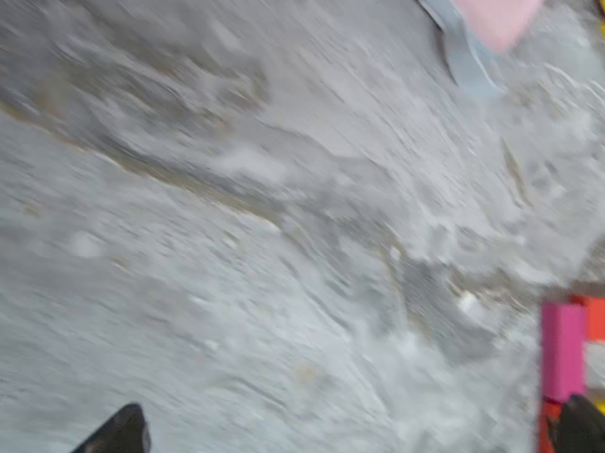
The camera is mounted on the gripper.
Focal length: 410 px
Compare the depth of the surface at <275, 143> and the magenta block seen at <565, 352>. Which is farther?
the magenta block seen at <565, 352>

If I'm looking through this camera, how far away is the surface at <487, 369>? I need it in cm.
approx. 26.8 centimetres

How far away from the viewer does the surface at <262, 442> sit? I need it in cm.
approx. 22.1 centimetres

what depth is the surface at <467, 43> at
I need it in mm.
approx. 227 millimetres

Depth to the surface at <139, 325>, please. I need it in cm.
approx. 20.2 centimetres

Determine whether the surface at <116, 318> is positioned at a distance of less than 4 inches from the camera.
no

